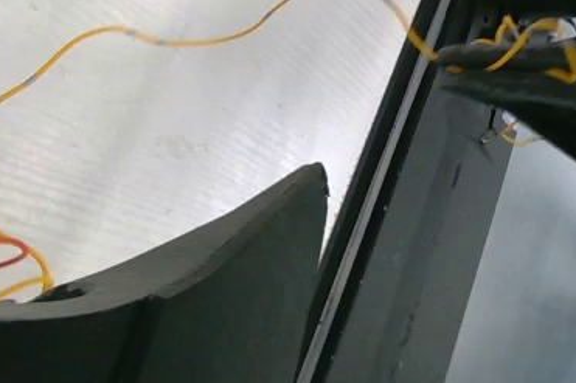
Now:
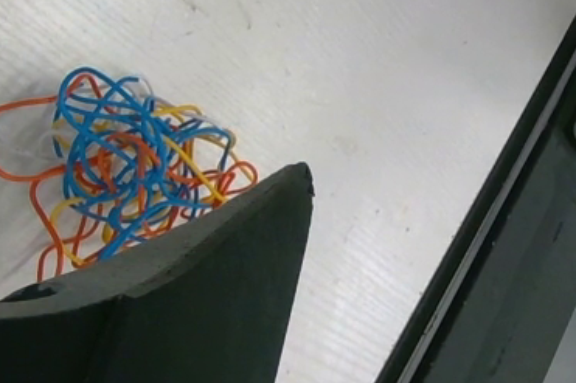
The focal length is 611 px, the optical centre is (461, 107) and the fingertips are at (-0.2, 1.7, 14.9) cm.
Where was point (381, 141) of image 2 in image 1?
[224, 129]
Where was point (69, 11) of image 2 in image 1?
out of view
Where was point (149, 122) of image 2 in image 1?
out of view
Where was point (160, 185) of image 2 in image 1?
out of view
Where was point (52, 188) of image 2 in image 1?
out of view
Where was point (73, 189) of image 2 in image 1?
out of view
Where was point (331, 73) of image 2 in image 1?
[134, 58]
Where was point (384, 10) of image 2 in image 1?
out of view
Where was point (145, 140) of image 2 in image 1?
out of view
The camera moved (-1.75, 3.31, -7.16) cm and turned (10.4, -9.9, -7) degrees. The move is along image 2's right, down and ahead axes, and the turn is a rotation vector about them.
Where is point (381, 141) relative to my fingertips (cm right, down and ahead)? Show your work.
In image 1: (224, 129)
Lens distortion: small
With the camera's turn undone = (224, 129) rotated by (-10.4, 9.9, 7) degrees = (328, 216)
Disparity in y = 216 - 141 = 75 px
Pixels from centre = 216 - 107 = 109 px
Depth = (focal length * move down - pixels from centre * move ahead) / disparity = (611 * 3.31 - 109 * (-7.16)) / 75 = (2022.41 - (-780.44)) / 75 = 2802.85 / 75 = 37.4 cm
Right of the camera = (x - centre x) * depth / focal length = (381 - 461) * 37.4 / 611 = -4.9 cm
Down from the camera = (y - centre y) * depth / focal length = (141 - 107) * 37.4 / 611 = 2.1 cm
Offset = (right, down, depth) - fingertips = (-4.9, 2.1, 37.4) - (-0.2, 1.7, 14.9) = (-4.7, 0.4, 22.5) cm
If I closed now, would that point be between the fingertips? no
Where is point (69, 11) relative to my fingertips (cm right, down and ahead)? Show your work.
In image 1: out of view, so can't triangulate
Depth ≈ 25.5 cm
Right of the camera ≈ -16.6 cm
Down from the camera ≈ -4.1 cm
Offset = (right, down, depth) - fingertips = (-16.6, -4.1, 25.5) - (-0.2, 1.7, 14.9) = (-16.4, -5.8, 10.6) cm
If I closed now, would that point be between the fingertips? no
